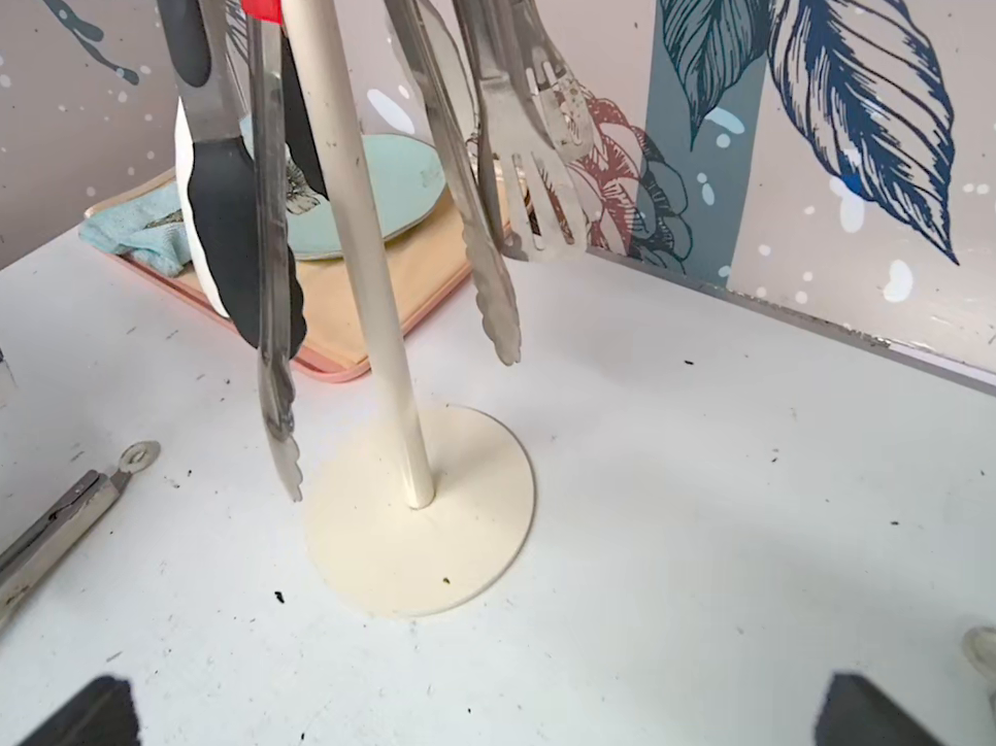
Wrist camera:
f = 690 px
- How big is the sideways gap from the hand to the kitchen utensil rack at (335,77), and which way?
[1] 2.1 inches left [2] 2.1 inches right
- 1
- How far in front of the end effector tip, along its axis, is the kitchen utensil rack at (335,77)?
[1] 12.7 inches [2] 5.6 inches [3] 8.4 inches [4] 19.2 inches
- 3
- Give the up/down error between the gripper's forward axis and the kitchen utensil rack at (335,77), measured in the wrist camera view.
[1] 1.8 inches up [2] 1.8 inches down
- 1
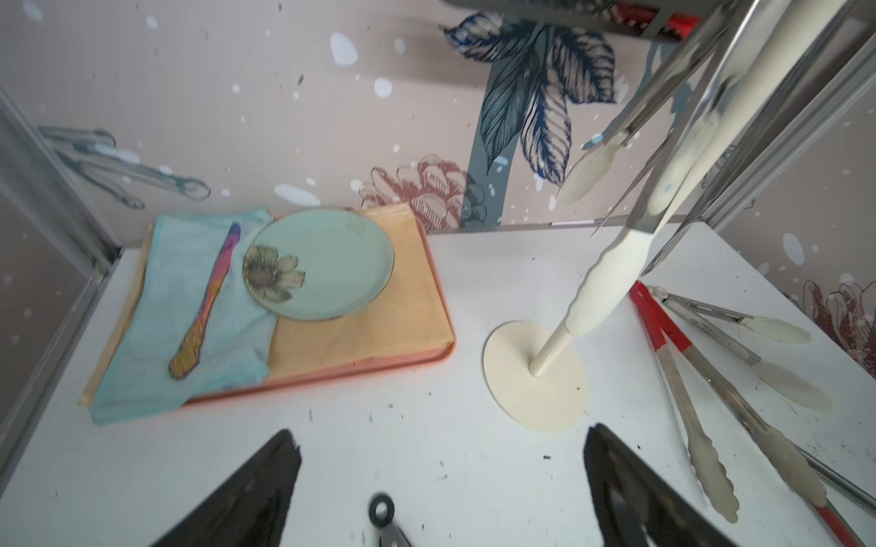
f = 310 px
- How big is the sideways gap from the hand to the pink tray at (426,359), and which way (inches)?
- 0.5 inches left.
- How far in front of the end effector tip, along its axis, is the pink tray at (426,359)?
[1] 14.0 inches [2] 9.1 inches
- 2
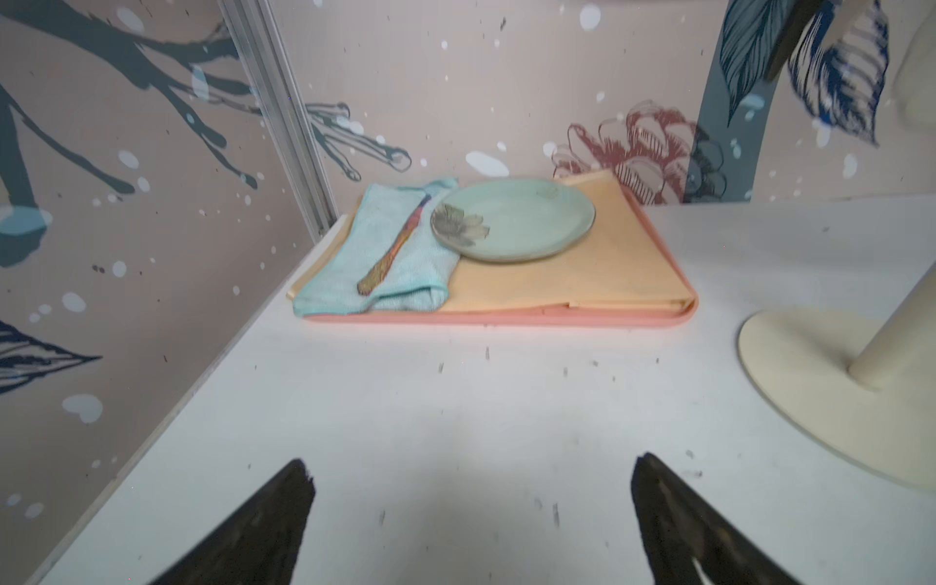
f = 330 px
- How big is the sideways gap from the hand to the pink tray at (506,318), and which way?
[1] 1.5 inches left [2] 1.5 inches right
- 2
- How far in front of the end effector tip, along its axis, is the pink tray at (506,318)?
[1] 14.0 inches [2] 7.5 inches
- 2
